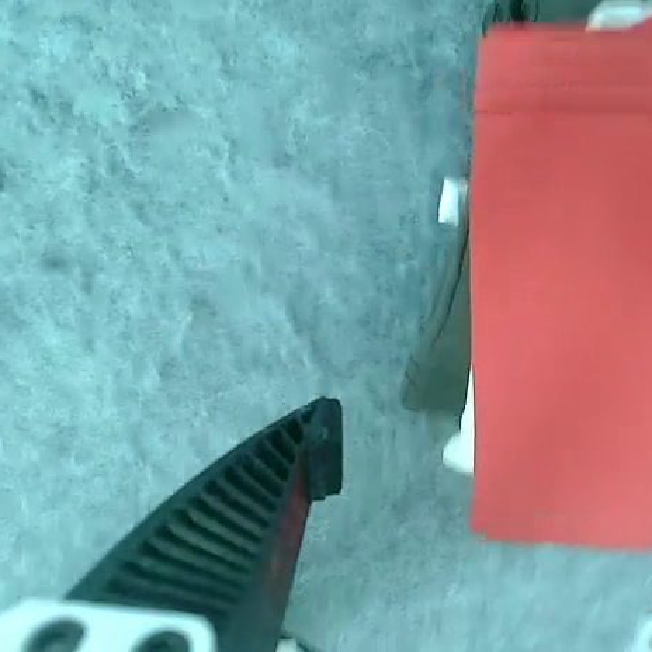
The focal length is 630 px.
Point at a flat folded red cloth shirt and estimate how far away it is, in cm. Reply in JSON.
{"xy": [614, 259], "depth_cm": 17.5}
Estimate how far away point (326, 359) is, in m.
0.244
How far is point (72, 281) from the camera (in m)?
0.235
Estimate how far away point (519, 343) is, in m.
0.184
